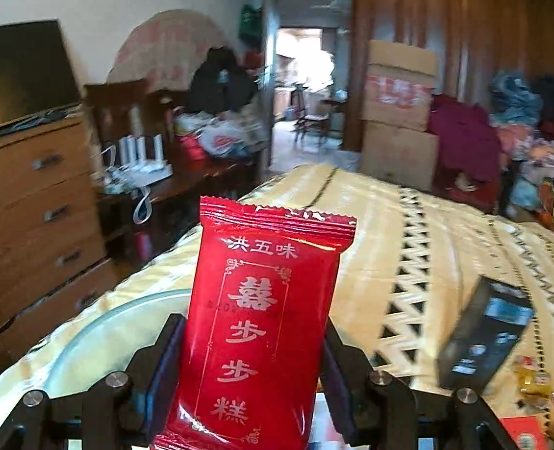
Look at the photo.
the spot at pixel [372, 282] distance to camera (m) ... 0.627
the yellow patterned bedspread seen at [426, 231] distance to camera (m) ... 0.888
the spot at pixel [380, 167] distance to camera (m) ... 1.632
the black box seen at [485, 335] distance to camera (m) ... 0.345
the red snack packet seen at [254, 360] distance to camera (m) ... 0.097
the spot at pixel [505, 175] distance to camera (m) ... 1.358
